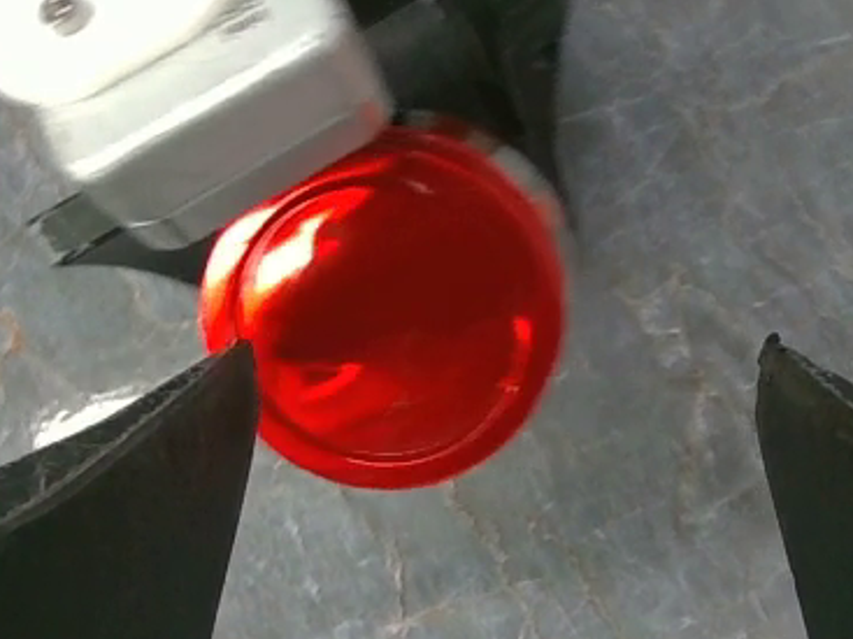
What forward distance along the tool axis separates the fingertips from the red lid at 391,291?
0.6 in
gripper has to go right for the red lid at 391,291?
no
